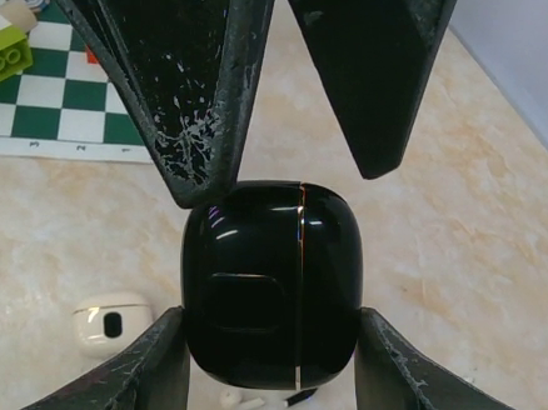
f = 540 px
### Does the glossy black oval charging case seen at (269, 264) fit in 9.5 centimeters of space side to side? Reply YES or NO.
YES.

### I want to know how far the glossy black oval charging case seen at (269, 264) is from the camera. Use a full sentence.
The camera is separated from the glossy black oval charging case seen at (269, 264) by 12.3 centimeters.

